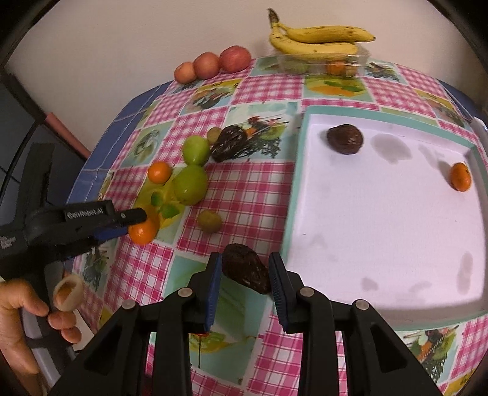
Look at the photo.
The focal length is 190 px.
(1) Were the wrinkled dark avocado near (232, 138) and the dark wrinkled fruit near (344, 138) swapped, would the camera then see the dark wrinkled fruit near (344, 138) to the left or right of the wrinkled dark avocado?
(A) left (B) right
Solution: (A) left
(2) To protect a centred gripper from the small orange near (160, 171), on which side should a bumper pad go, left or right?
(A) left (B) right
Solution: (A) left
(3) Reading the objects left to right like words in a sentence, does the small orange near (160, 171) come after or before the dark wrinkled fruit near (344, 138)?
(A) after (B) before
Solution: (B) before
(4) Suppose a cable pulls the dark wrinkled fruit near (344, 138) and the small orange near (160, 171) toward the lens at the same speed. Does the dark wrinkled fruit near (344, 138) arrive first?
(A) no (B) yes
Solution: (B) yes
(5) If the small orange near (160, 171) and the dark wrinkled fruit near (344, 138) swapped places, would the small orange near (160, 171) end up closer to the camera than it is now?
(A) no (B) yes
Solution: (B) yes
